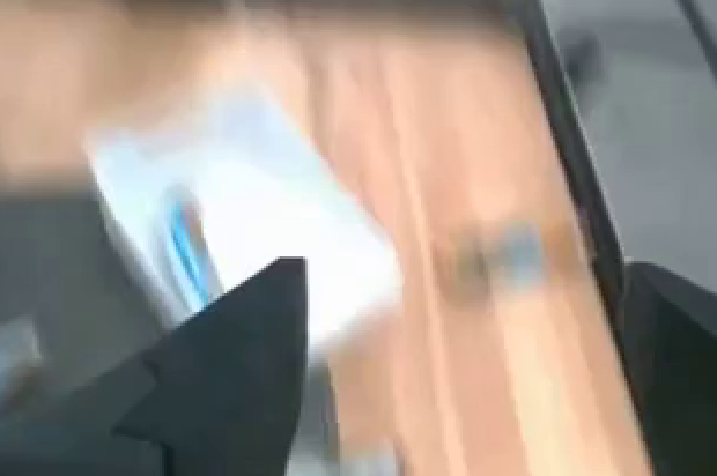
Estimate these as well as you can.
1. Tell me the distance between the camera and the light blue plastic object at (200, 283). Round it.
51 centimeters
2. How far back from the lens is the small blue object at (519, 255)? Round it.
63 centimeters
